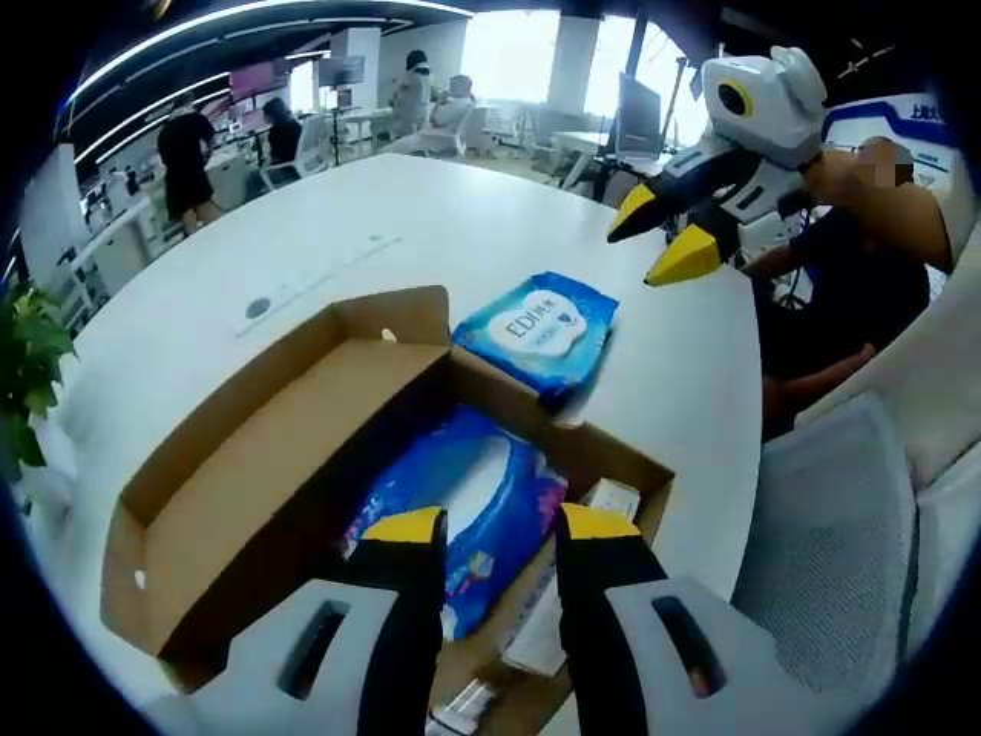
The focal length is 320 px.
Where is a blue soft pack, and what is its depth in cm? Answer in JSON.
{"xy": [543, 333], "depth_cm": 29.3}
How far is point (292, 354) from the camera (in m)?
0.25
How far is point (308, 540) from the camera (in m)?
0.14
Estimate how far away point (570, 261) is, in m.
0.46
